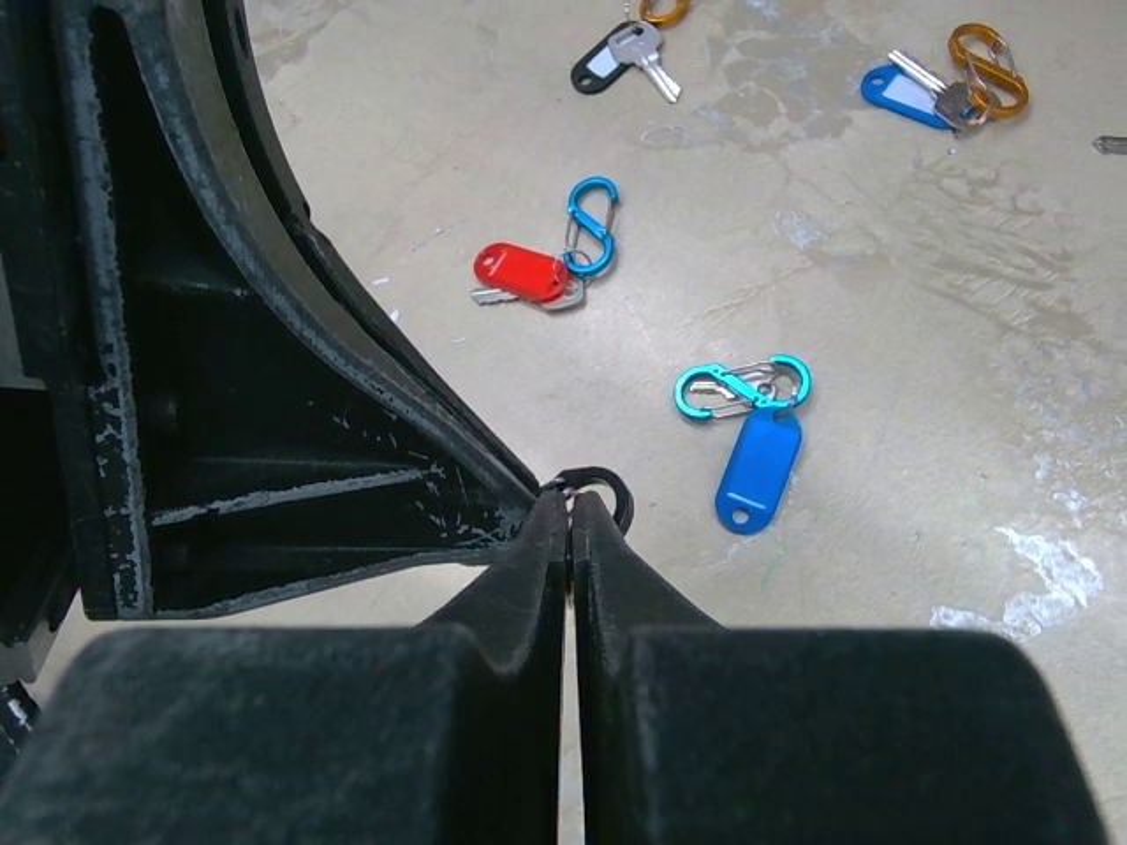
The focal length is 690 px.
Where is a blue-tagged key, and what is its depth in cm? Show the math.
Location: (752, 484)
Opposite edges: (735, 532), (781, 411)
Apparent size = sqrt((781 - 735)^2 + (532 - 411)^2) = 129 px
Real size: about 4.9 cm
Distance = focal length * real size / apparent size = 690 * 4.9 / 129 = 26.2 cm
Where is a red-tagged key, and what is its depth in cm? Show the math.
Location: (530, 273)
Opposite edges: (514, 294), (527, 250)
Apparent size = sqrt((527 - 514)^2 + (294 - 250)^2) = 46 px
Real size: about 2.1 cm
Distance = focal length * real size / apparent size = 690 * 2.1 / 46 = 31.5 cm
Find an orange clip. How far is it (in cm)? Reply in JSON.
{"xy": [999, 74], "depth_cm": 28.5}
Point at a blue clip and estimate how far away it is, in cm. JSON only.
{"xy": [596, 183], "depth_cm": 31.7}
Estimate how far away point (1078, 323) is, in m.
0.251
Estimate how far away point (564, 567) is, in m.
0.101
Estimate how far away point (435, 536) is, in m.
0.145
